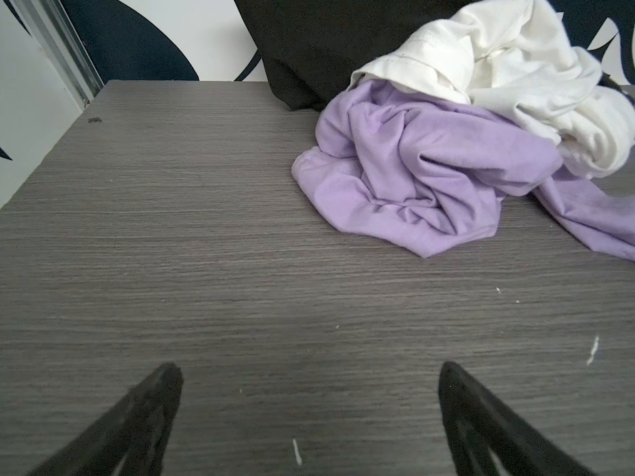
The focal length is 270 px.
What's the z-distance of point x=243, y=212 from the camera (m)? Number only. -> 0.222
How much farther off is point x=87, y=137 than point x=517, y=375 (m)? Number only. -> 0.102
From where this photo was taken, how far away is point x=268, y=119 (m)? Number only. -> 0.310
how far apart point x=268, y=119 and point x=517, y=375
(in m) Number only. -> 0.308
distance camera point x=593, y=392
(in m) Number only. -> 0.164
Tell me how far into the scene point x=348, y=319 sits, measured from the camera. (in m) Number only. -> 0.176
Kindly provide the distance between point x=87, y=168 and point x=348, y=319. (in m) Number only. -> 0.272
